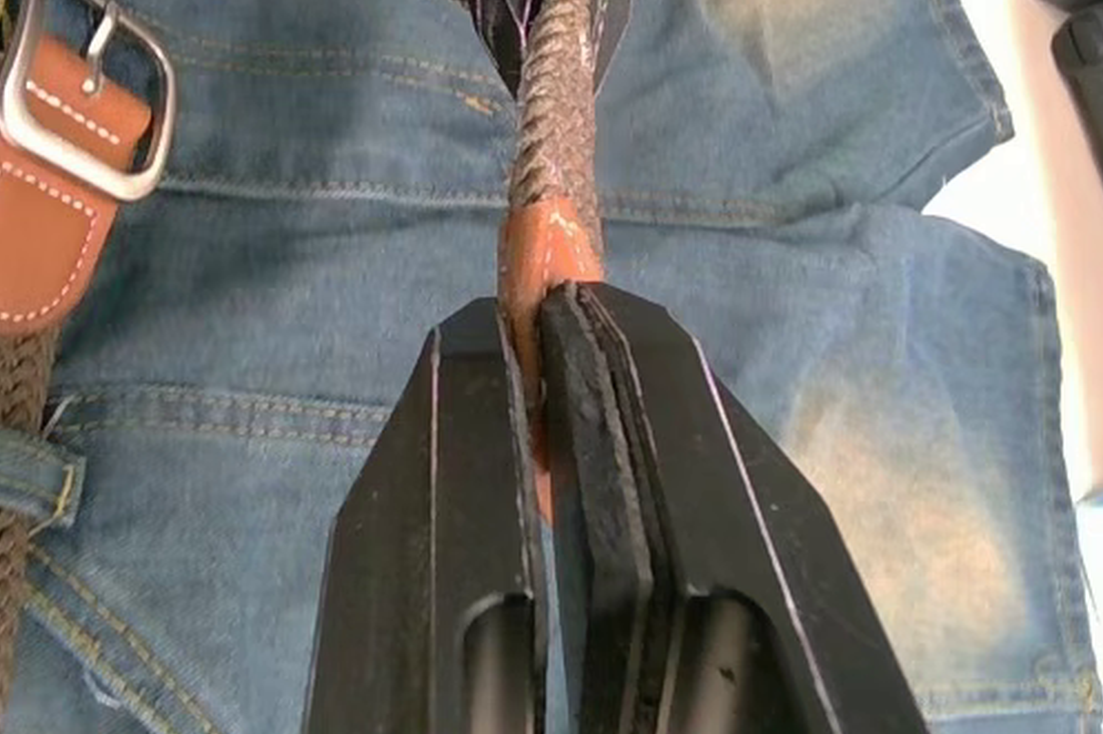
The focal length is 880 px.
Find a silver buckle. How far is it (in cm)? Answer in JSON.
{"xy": [16, 120], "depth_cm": 17.2}
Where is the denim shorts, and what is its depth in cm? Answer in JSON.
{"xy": [802, 87], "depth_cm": 36.0}
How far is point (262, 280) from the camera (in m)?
0.217
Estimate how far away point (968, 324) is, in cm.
37.9
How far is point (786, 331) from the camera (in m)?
0.296
